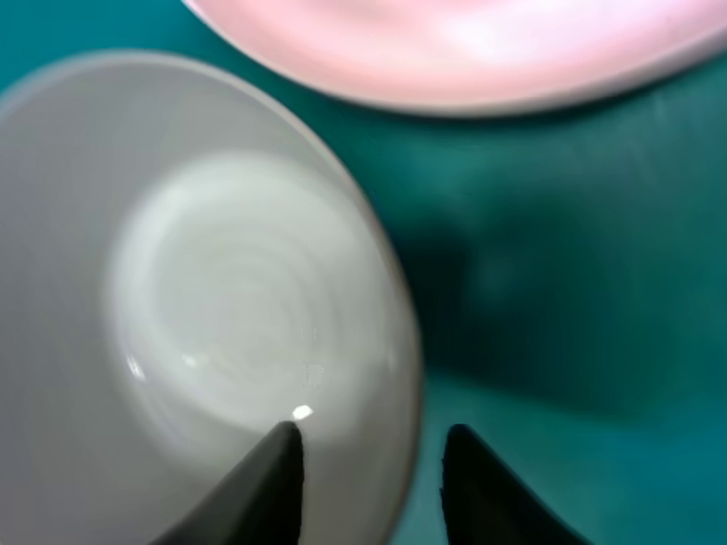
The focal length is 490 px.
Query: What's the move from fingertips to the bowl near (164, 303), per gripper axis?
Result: left: 6.0 centimeters, then up: 0.3 centimeters, then forward: 5.3 centimeters
